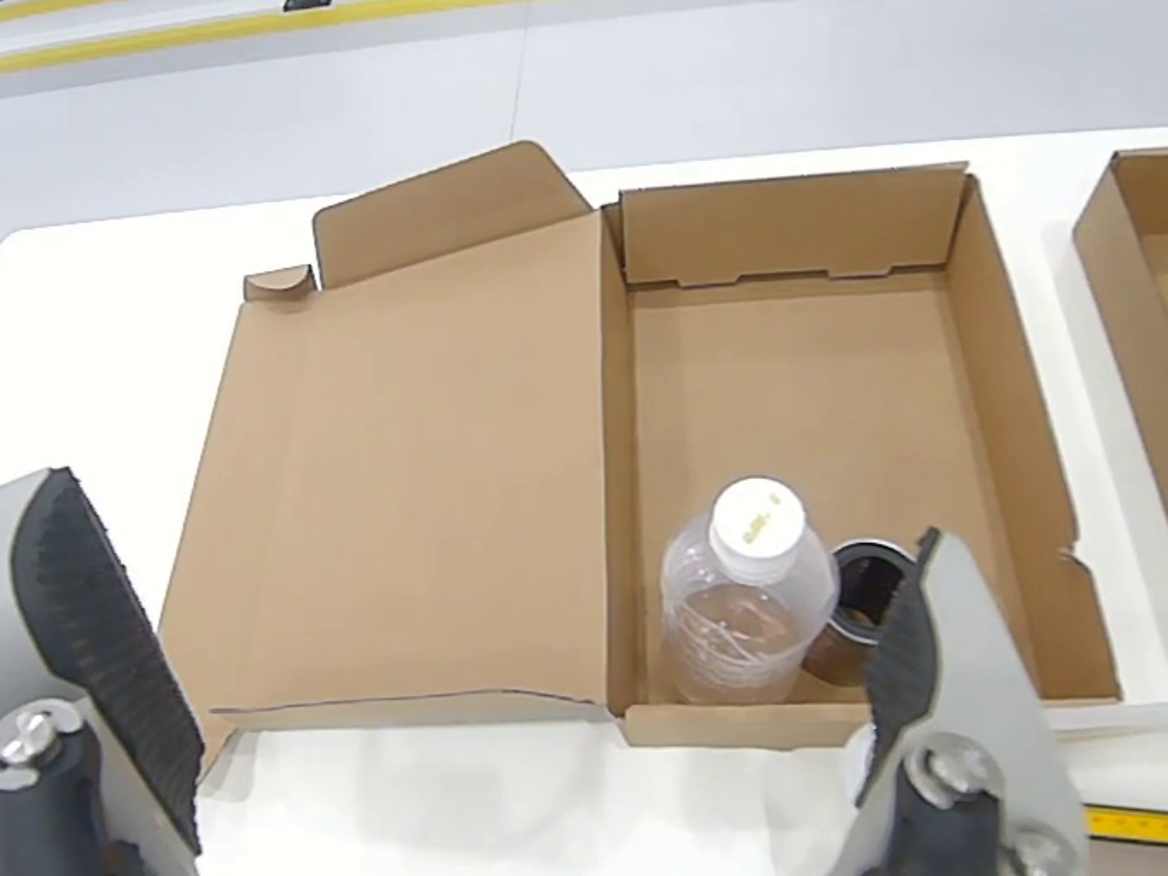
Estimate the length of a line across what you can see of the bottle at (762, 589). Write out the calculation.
Physical size: about 6.7 cm
Edge pixels: (663, 594), (837, 586)
Size in pixels = sqrt((837 - 663)^2 + (594 - 586)^2) = 174 px
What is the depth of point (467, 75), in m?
1.990
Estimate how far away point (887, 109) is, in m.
1.719
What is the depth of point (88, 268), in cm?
65.0
